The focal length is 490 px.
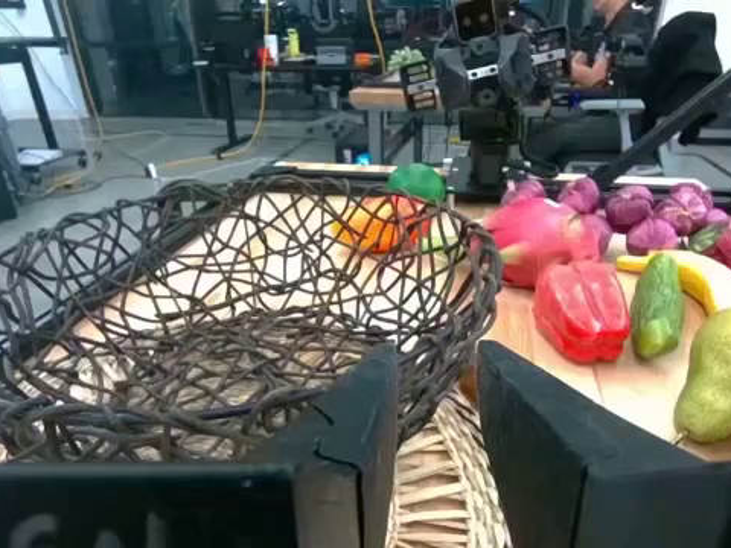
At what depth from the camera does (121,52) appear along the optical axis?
16.235 feet

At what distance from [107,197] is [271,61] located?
6.410ft

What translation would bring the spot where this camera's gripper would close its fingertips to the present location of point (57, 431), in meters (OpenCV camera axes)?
(-0.128, 0.038, 0.075)

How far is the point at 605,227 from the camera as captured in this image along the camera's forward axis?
55.4 centimetres

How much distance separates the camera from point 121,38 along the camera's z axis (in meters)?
4.901

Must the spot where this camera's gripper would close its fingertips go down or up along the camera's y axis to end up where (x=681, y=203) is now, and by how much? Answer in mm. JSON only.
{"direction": "up", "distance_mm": 107}

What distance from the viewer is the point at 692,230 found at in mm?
563

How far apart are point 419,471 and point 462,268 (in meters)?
0.163

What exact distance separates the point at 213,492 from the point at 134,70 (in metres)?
5.844

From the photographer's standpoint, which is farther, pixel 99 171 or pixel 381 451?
pixel 99 171

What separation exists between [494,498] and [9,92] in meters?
5.208

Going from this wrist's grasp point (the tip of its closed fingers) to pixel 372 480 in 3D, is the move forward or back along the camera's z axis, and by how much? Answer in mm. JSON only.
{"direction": "back", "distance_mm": 39}

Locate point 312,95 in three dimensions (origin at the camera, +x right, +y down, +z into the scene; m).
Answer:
(-0.512, -1.762, 4.899)

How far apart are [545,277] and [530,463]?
366 mm

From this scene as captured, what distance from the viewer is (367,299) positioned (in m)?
0.442

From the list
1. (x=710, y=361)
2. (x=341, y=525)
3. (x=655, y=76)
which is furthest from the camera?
(x=655, y=76)

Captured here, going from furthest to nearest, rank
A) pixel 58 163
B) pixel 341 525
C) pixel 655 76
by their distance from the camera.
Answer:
pixel 58 163 → pixel 655 76 → pixel 341 525

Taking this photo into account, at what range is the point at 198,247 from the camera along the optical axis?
0.601 meters

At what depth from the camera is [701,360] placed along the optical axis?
30.7 cm

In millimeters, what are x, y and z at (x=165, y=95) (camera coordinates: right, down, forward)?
(-2023, -1812, 5094)

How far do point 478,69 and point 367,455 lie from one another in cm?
55.2

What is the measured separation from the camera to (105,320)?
0.433m

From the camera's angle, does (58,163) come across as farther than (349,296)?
Yes

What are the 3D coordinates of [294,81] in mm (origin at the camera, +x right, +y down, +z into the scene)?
(-687, -1883, 4867)

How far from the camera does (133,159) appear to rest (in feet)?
14.485

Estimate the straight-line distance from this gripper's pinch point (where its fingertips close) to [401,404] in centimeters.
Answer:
11.7

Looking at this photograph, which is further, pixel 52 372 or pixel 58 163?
pixel 58 163
